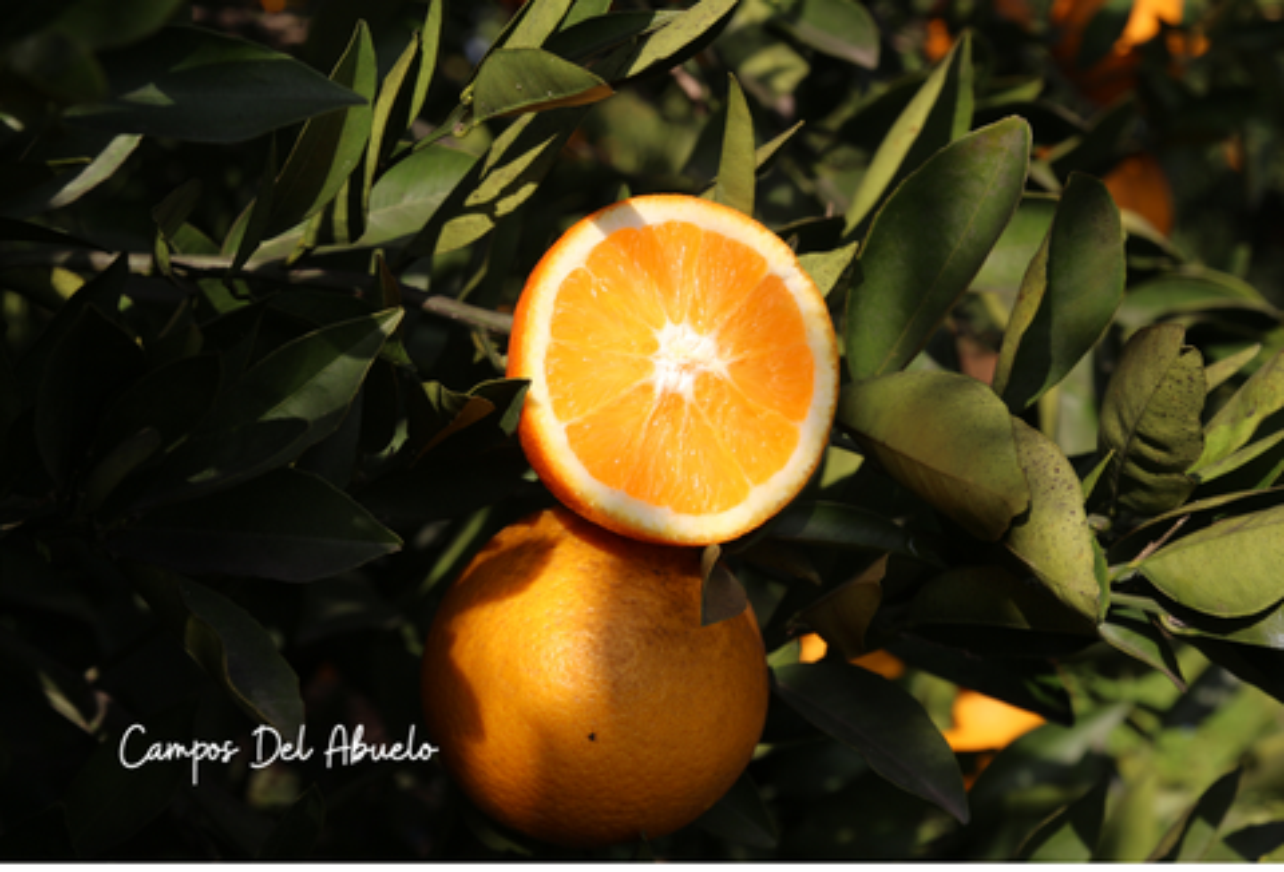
- width of the whole orange at (589, 686): 79 mm
- the citrus fruit at (675, 370) measured width: 75 mm
- the sunlit leaf at (932, 244) estimated length: 72 mm
- the citrus fruit at (675, 370) distance from lens: 302 mm
- estimated depth of the sunlit leaf at (932, 244): 305 mm
- the whole orange at (589, 686) depth: 287 mm
